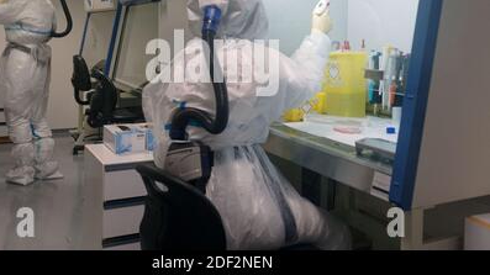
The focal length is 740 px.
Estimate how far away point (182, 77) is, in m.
2.543
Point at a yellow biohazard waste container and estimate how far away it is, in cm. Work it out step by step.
Position in the image: (346, 84)
Endpoints: (346, 52), (346, 116)
Apparent size = 116 - 52 = 64 px
True size ≈ 25.9 cm
Depth = focal length · true size / apparent size = 740 · 25.9 / 64 = 299.5 cm
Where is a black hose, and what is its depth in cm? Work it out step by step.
Position in the image: (199, 114)
Endpoints: (184, 139), (212, 32)
Apparent size = √((212 - 184)² + (139 - 32)²) = 111 px
True size ≈ 36.5 cm
Depth = focal length · true size / apparent size = 740 · 36.5 / 111 = 243.3 cm
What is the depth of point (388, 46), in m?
2.907
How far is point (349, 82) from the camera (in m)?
2.980
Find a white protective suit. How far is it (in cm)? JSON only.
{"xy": [249, 120], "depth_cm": 250.2}
